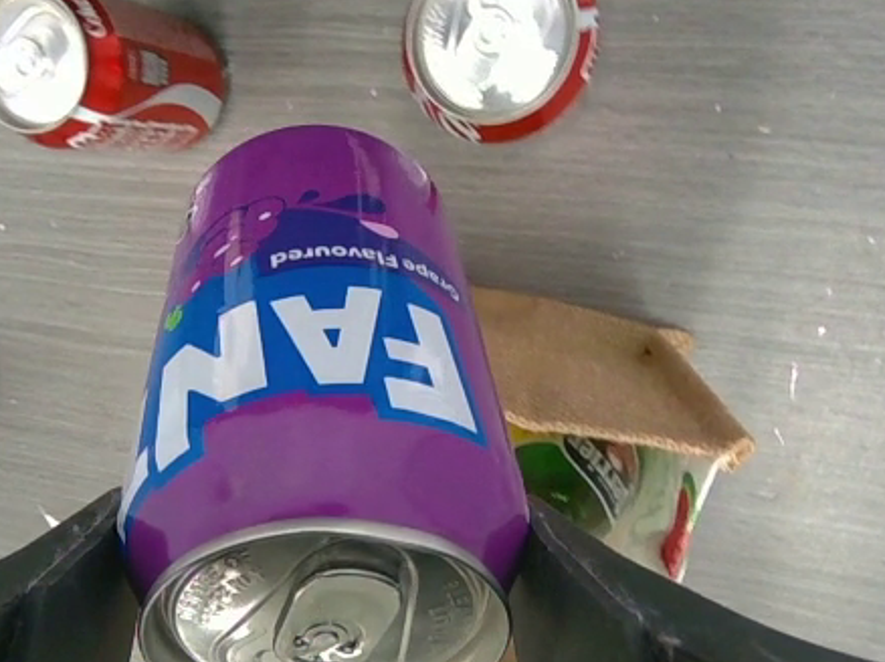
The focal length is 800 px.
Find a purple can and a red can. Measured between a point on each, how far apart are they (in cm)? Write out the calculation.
Purple can: at (322, 386), depth ≈ 11.3 cm
Red can: at (504, 35), depth ≈ 25.0 cm
Gap across the image ≈ 12.9 cm
Depth gap = 25.0 - 11.3 = 13.7 cm
Total distance = sqrt(gap across the image^2 + depth gap^2) = sqrt(12.9^2 + 13.7^2) = 18.8 cm
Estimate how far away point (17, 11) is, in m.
0.30
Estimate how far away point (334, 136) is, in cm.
17.0
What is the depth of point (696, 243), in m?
0.35
